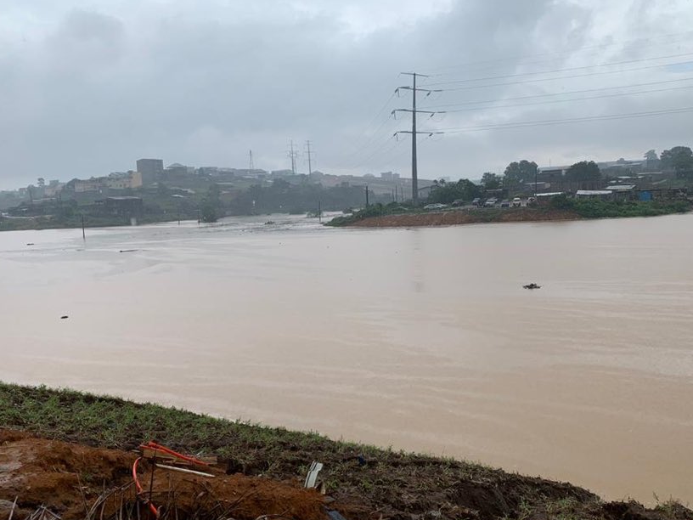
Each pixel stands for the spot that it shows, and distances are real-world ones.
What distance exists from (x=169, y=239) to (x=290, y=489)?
116ft

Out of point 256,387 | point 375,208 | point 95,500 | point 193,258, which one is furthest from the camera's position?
point 375,208

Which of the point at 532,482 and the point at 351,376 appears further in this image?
the point at 351,376

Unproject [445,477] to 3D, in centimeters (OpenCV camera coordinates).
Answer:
(63, 138, 377)

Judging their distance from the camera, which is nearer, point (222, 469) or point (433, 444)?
point (222, 469)

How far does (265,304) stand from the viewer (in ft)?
39.3

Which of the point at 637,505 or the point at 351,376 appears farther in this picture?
the point at 351,376

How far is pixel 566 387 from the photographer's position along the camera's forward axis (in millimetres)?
6269

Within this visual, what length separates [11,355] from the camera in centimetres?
876

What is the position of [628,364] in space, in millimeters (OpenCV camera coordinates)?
(3248, 1212, 6880)

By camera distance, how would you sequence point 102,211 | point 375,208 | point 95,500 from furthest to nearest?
1. point 102,211
2. point 375,208
3. point 95,500

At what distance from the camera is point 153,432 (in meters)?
4.74

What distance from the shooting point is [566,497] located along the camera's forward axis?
142 inches

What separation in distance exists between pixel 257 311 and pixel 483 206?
119 ft

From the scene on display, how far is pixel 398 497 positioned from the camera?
3.45 m

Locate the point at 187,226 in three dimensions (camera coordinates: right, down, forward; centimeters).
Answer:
(-1491, -311, 5635)

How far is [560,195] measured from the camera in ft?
125

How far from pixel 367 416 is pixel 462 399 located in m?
1.04

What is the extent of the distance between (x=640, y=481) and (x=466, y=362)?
3.16 meters

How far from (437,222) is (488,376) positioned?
33.5 meters

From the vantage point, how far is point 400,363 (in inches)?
291

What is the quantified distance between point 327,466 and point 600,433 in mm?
2561

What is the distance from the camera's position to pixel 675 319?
8.94m
